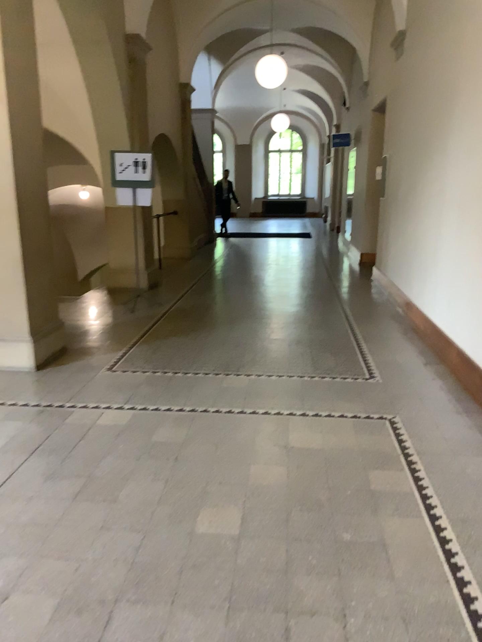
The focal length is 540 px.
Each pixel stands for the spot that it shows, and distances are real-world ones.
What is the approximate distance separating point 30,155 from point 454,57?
338 cm

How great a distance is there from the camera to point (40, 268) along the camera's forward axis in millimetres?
4492

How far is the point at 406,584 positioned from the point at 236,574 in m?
0.64

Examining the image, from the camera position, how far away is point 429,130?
15.8 feet

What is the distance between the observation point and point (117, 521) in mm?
2359

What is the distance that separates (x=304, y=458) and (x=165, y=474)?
0.75 meters

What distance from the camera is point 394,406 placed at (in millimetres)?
3664

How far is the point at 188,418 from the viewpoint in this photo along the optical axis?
3.45 m

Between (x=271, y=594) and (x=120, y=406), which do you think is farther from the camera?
(x=120, y=406)

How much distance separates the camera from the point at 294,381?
13.5 ft

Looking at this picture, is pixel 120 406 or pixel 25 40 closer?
pixel 120 406

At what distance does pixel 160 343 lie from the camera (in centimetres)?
499

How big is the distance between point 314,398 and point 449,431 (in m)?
0.94

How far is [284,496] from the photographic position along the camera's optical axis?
101 inches

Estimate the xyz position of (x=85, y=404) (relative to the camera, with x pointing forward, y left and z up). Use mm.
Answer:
(3684, 1062, -618)

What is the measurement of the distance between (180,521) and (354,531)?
2.47 ft

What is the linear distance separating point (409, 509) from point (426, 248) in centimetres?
292

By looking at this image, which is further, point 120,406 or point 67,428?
point 120,406

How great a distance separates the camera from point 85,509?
2.45 meters

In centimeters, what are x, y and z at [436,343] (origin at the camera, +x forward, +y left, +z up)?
(445, -163, -25)

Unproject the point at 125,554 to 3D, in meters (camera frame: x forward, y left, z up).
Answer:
(2.15, 0.46, -0.96)

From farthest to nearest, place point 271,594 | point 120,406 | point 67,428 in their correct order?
point 120,406, point 67,428, point 271,594

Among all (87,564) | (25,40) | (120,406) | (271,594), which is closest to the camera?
(271,594)
